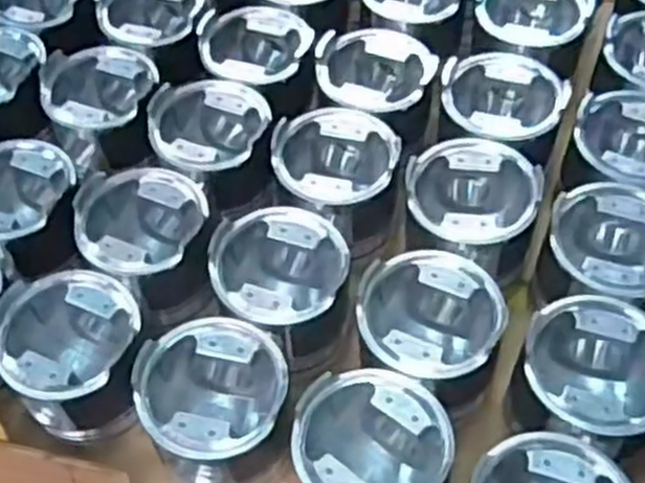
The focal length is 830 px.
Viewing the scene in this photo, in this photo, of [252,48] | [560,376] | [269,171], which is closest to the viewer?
[560,376]

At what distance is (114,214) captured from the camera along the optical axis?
65.3 centimetres

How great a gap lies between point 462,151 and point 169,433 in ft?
1.016

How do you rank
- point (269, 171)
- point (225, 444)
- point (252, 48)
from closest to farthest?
point (225, 444), point (269, 171), point (252, 48)

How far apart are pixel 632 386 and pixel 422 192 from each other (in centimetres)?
21.1

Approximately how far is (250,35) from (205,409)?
364mm

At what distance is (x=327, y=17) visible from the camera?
0.794 metres

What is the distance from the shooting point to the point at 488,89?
723 mm

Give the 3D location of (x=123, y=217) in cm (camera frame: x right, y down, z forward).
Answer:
(-16.0, -1.9, 65.7)

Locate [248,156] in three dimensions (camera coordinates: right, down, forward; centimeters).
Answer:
(-5.8, -6.7, 64.6)

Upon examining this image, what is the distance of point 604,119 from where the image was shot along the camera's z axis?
69.4 centimetres

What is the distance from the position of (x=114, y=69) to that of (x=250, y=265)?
0.234 meters

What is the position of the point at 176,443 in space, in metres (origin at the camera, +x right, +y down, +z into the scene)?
(-0.091, 0.127, 0.515)

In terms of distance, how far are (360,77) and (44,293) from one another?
1.115ft

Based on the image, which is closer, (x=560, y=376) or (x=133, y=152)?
(x=560, y=376)

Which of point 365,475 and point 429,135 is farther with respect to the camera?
point 429,135

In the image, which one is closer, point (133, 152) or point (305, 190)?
point (305, 190)

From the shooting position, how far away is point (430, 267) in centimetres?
58.5

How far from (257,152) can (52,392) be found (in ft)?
0.770

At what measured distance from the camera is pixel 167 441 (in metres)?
0.516

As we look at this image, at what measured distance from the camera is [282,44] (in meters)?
0.761

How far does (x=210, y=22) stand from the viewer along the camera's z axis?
0.714m

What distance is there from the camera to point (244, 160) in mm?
652
